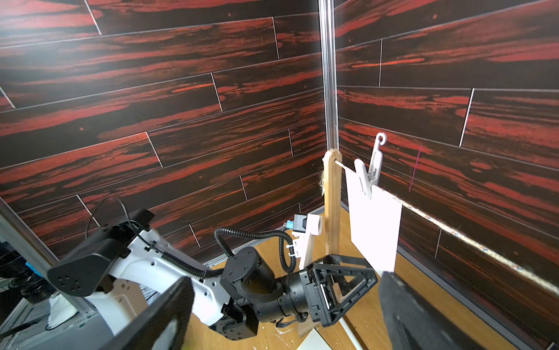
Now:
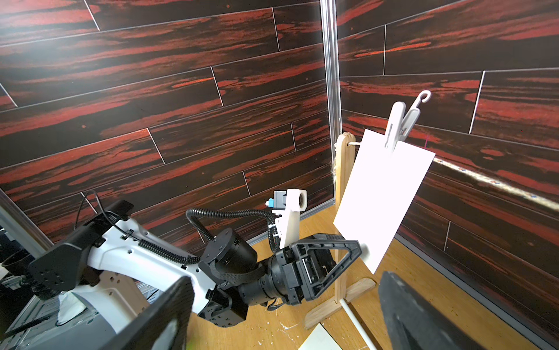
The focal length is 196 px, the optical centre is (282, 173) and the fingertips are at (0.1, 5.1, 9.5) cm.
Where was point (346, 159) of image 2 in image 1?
[334, 174]
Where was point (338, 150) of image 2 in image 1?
[326, 165]
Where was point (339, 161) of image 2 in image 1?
[327, 176]
